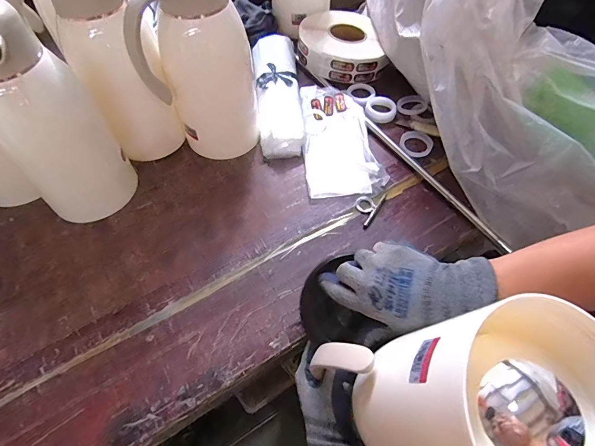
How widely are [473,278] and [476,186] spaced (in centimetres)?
20.3

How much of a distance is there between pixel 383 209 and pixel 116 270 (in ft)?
1.330

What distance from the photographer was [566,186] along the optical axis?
0.460 meters

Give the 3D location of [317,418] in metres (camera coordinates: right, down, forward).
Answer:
(0.022, 0.216, 0.400)

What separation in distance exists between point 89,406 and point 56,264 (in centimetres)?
21.1

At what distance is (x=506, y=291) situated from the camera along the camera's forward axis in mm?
343

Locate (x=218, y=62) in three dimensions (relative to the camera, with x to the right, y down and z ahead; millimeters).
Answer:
(-115, -234, 527)

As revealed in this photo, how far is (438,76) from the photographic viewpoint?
0.486 metres

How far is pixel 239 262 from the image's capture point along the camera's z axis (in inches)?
20.37

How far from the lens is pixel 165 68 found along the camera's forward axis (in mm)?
528

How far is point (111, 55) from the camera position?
1.663 feet

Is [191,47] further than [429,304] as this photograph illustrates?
Yes

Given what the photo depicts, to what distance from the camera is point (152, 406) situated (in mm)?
412

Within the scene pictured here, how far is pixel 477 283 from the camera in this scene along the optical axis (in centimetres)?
33.7

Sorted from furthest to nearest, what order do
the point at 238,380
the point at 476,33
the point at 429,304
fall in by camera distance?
the point at 476,33, the point at 238,380, the point at 429,304

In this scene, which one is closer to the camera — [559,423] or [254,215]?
[559,423]

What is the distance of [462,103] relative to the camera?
0.484 meters

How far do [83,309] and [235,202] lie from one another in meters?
0.255

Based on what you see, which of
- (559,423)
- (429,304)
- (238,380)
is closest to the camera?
(559,423)

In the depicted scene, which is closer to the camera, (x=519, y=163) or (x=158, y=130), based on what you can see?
(x=519, y=163)

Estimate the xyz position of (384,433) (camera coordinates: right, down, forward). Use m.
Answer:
(0.075, 0.181, 0.311)

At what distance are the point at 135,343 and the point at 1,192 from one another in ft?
1.083

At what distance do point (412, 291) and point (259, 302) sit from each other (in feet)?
0.701
